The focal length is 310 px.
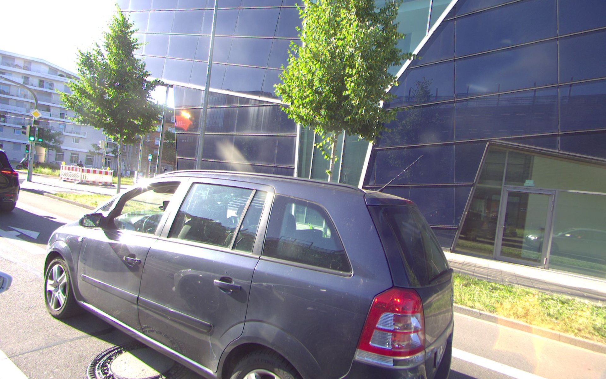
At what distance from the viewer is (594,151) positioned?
8.50 m

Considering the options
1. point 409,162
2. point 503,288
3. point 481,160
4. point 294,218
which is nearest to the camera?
point 294,218

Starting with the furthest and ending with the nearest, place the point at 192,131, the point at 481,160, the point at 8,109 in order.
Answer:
the point at 8,109, the point at 192,131, the point at 481,160

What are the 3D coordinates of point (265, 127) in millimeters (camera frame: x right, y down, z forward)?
(-1813, -3167, 14542)

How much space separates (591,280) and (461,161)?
14.9 ft

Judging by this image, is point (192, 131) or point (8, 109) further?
point (8, 109)

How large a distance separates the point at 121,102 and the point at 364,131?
955cm

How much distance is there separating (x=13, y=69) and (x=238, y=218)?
8928 cm

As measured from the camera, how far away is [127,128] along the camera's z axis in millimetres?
12738

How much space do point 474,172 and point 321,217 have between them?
9.80 m

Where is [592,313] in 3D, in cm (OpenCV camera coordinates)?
(507, 195, 548)

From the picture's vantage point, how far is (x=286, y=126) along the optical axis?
13860 millimetres

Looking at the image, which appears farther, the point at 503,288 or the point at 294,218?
the point at 503,288

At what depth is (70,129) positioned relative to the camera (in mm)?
68899

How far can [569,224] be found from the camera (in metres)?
10.3

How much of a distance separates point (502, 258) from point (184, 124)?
1616 centimetres

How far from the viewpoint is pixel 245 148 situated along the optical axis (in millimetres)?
15077

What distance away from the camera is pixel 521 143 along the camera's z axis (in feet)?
30.7

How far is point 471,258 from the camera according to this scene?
959 cm

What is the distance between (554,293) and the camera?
656 cm

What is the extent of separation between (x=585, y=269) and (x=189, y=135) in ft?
59.4

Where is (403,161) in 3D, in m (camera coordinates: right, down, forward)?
(3.54, -1.23, 11.10)

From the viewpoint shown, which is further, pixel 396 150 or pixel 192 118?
pixel 192 118
